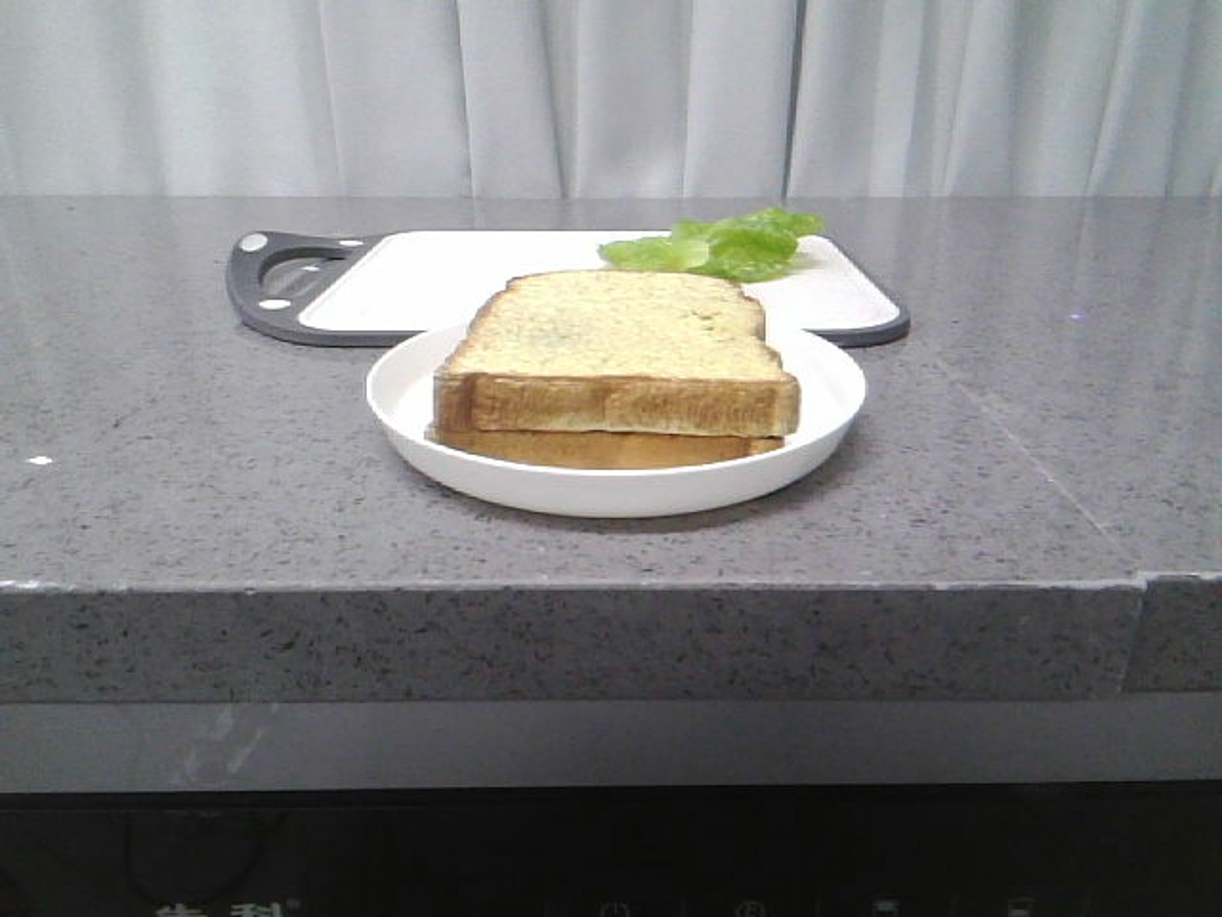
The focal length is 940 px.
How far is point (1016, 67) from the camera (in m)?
0.841
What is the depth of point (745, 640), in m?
0.266
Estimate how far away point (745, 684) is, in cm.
27.2
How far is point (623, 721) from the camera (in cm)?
30.2
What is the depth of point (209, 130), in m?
0.834
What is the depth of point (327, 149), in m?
0.833
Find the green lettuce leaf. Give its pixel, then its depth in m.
(743, 247), 0.545 m
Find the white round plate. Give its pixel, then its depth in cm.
(407, 379), 37.8 cm
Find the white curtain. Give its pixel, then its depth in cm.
(100, 98), 81.9 cm
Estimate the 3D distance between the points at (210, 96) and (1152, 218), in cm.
85.4
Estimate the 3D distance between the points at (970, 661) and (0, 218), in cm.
92.4
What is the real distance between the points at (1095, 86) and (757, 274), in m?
0.522
